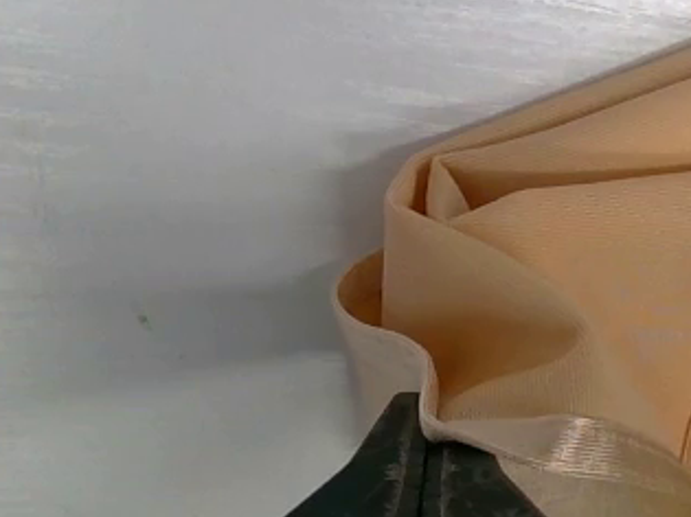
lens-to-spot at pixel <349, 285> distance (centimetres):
15.3
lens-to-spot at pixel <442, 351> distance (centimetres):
13.9
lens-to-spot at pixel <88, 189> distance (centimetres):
14.8
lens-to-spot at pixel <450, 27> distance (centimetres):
14.9
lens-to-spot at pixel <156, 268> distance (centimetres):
15.4
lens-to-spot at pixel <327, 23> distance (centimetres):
14.5
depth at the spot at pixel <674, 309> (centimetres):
15.8
